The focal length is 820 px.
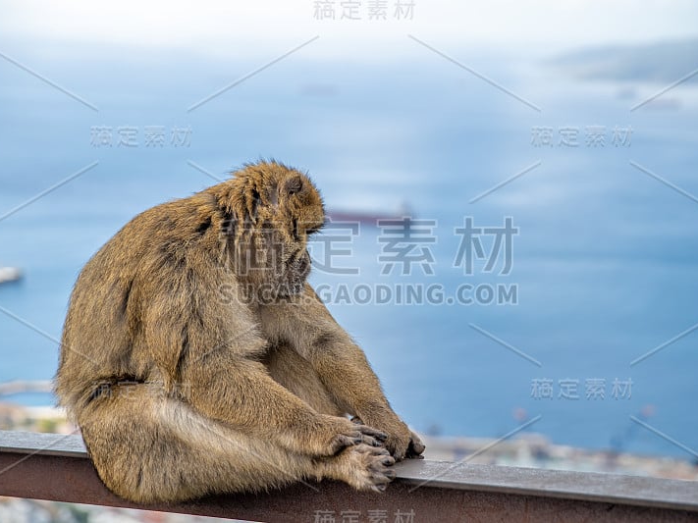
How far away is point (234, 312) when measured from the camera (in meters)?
3.54

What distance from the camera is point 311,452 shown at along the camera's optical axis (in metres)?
3.33

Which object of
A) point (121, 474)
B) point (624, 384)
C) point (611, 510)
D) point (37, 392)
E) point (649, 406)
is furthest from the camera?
point (649, 406)

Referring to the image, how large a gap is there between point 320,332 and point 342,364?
0.19m

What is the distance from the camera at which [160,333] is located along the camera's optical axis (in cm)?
341

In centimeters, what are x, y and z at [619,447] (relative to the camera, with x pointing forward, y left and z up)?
(874, -290, -199)

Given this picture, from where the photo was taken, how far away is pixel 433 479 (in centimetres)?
292

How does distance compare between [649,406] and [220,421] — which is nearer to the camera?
[220,421]

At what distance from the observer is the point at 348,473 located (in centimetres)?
317

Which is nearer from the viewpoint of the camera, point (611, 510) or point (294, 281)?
point (611, 510)

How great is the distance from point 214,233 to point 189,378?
64 centimetres

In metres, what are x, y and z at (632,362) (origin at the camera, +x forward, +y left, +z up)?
(7.92, -2.75, -0.98)

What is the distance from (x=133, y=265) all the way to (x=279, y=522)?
4.14 feet

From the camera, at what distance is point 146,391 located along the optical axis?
11.5 feet

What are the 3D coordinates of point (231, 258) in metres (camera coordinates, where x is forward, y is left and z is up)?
(3.65, 0.52, 0.01)

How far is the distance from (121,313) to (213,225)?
564mm

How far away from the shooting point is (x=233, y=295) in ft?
11.7

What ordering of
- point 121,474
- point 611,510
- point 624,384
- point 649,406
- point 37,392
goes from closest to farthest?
point 611,510
point 121,474
point 624,384
point 37,392
point 649,406

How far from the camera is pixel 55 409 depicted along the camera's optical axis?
12.7 feet

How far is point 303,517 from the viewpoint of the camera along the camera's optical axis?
325 centimetres

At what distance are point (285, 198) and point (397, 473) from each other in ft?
4.33

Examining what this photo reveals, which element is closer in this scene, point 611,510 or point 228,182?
point 611,510

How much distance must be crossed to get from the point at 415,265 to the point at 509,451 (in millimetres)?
4707
